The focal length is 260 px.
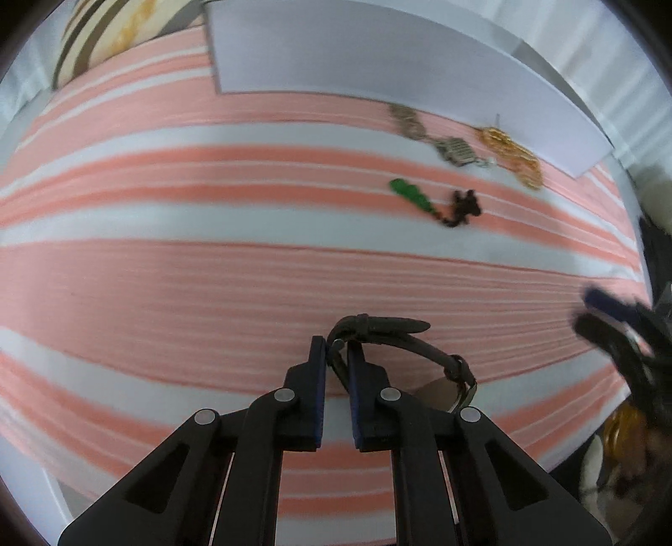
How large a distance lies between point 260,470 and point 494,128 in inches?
12.48

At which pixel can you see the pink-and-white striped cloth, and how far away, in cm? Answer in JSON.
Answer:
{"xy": [209, 273], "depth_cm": 13.2}

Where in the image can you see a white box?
[378,55]

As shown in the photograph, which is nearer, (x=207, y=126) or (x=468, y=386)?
(x=468, y=386)

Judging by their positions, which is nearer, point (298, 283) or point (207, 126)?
point (298, 283)

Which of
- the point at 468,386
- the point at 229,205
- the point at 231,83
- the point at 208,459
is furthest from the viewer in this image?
the point at 231,83

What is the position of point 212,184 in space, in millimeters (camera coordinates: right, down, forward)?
(-79, -61, 148)

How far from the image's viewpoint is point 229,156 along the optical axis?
15.5 cm

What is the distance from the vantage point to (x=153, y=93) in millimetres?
168

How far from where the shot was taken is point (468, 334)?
14.5 cm

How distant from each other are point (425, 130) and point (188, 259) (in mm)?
208

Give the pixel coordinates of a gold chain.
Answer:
[514, 157]

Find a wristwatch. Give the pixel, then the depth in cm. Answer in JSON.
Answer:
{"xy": [402, 340], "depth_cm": 12.0}

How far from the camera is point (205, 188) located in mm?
146

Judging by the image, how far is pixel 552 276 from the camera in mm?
174

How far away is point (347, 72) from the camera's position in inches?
6.50

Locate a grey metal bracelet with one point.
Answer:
(437, 139)

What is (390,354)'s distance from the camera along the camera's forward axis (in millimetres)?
135

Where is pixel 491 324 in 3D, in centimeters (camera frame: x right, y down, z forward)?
(10.6, 3.1, 15.0)

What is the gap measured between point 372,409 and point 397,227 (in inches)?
4.56

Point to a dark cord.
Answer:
(460, 211)

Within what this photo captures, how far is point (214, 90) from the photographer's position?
175mm

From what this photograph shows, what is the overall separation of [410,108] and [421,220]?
0.121m
